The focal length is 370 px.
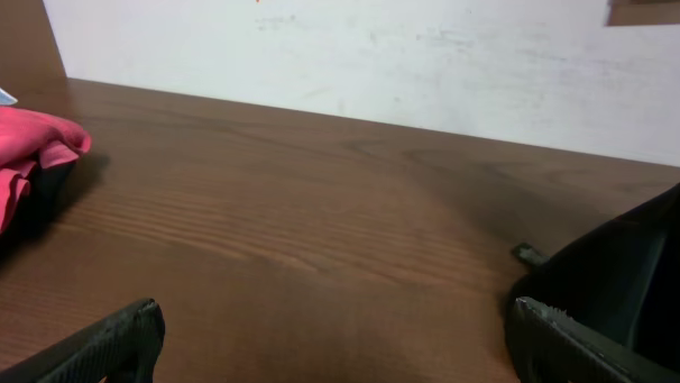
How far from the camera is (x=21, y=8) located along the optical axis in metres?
0.54

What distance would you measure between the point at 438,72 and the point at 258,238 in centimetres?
38.2

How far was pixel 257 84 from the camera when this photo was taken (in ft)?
1.98

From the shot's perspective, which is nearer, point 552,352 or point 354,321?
point 552,352

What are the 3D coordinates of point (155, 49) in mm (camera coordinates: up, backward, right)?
(232, -590, -303)

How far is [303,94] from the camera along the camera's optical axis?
1.976 ft

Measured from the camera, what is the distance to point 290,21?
1.779 ft

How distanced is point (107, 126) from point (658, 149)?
84.5cm

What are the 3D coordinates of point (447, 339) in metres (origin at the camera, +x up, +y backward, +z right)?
(-0.115, -0.284, 0.083)

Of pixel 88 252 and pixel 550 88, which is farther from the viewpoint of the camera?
pixel 550 88

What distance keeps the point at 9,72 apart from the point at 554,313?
29.37 inches

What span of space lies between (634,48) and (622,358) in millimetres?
622

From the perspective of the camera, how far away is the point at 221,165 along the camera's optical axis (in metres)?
0.46

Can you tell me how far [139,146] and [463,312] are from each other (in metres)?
0.43

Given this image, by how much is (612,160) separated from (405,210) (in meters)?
0.41

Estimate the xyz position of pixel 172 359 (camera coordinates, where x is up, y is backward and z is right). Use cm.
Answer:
(-11.5, -24.8, -11.5)

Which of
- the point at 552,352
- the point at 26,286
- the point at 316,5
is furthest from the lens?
the point at 316,5

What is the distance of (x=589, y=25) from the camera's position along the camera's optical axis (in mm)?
500

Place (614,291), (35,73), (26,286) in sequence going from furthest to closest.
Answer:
(35,73), (26,286), (614,291)

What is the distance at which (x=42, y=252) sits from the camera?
1.023 feet

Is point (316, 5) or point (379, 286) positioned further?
point (316, 5)

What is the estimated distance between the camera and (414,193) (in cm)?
44.8

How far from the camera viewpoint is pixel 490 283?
338 mm
